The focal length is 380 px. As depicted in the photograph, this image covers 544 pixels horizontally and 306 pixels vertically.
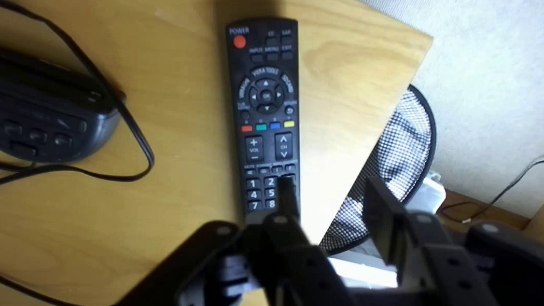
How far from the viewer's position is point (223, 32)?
27.6 cm

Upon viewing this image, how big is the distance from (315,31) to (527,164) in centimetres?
132.0

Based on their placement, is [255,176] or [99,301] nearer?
[255,176]

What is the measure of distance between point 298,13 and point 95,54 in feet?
0.49

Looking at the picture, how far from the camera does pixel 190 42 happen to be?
275 mm

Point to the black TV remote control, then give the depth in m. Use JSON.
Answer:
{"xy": [266, 96], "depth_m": 0.278}

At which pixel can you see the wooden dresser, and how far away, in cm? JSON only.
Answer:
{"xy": [171, 78], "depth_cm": 28.2}

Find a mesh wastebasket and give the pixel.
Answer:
(409, 109)

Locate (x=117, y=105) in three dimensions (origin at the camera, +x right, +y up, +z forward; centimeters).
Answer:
(-11.0, 3.4, 26.8)

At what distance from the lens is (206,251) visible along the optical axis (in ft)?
0.35

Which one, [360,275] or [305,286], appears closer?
[305,286]

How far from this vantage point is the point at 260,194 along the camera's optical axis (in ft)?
1.02

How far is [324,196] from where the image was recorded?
0.34 meters

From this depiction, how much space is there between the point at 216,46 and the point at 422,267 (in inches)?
8.72

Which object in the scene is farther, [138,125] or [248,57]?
[138,125]

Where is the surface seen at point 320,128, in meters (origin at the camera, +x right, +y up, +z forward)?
(0.040, 0.020, 0.317)

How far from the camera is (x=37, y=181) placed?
299mm

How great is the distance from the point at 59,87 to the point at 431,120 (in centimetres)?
63.9

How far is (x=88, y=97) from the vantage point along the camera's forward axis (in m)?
0.26

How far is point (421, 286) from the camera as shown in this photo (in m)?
0.10
